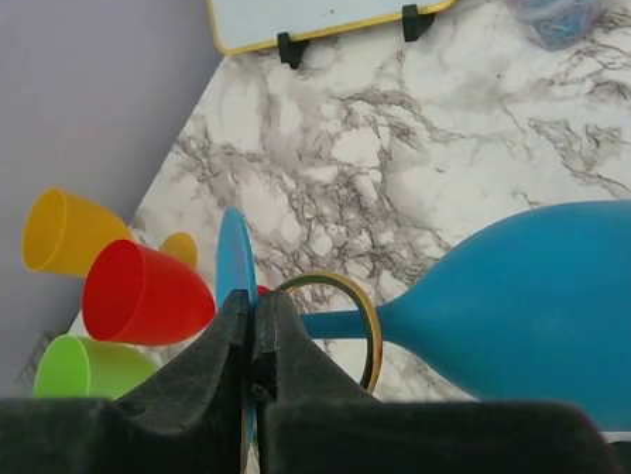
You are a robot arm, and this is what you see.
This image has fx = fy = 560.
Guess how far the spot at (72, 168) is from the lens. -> Approx. 68.1 centimetres
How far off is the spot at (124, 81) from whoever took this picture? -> Approx. 66.9 centimetres
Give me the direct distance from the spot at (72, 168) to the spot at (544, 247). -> Approx. 63.7 centimetres
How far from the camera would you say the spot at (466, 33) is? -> Approx. 49.1 centimetres
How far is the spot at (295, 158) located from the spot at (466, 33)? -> Approx. 20.0 centimetres
